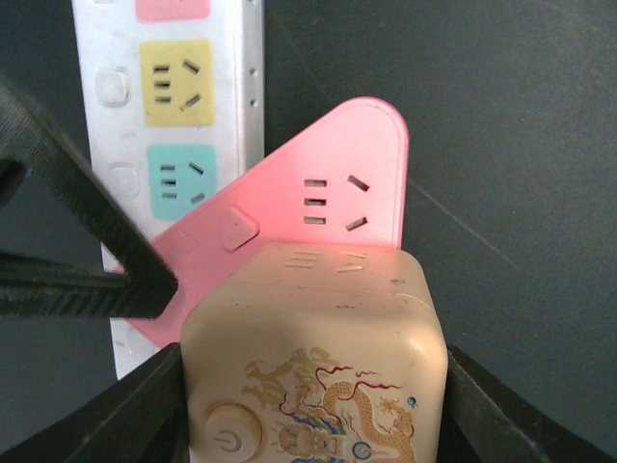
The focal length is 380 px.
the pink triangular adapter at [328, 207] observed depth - 12 cm
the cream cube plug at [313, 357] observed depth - 8 cm
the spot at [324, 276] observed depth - 10 cm
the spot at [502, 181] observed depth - 16 cm
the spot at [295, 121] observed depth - 18 cm
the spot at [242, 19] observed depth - 15 cm
